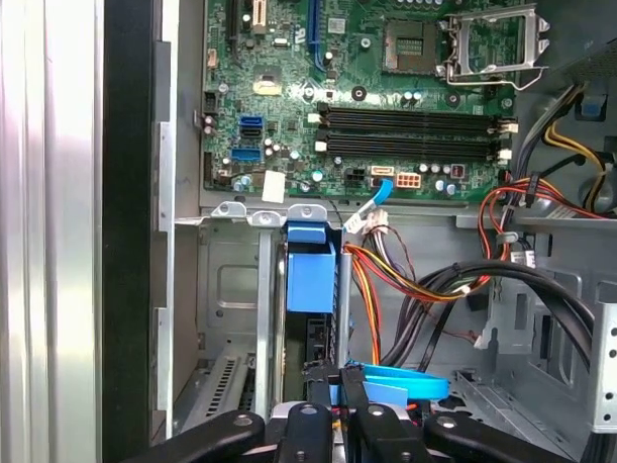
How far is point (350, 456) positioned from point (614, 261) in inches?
7.67

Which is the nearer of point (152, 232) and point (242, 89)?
point (152, 232)

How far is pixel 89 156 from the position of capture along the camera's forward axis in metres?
0.332

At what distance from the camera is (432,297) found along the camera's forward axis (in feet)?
0.910

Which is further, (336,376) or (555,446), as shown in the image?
(555,446)

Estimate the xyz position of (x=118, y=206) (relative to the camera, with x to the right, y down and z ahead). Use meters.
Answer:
(-0.077, -0.010, 0.160)

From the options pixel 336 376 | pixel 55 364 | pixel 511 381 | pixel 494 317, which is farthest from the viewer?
pixel 55 364

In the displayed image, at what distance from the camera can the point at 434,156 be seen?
1.054 feet

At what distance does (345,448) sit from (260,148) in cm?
24.3

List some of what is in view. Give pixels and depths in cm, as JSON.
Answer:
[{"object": "disk", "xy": [312, 277], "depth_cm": 18.3}]

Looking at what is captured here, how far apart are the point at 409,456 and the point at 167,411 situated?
125 mm

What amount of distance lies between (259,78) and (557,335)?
32.4 centimetres

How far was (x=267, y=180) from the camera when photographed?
0.271 m

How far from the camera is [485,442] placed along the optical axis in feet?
0.313

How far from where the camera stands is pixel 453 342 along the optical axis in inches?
13.84

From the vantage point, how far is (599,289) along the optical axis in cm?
23.2

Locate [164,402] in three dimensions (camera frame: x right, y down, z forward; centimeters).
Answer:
(-6.3, 7.5, 17.2)

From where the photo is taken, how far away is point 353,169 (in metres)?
0.315
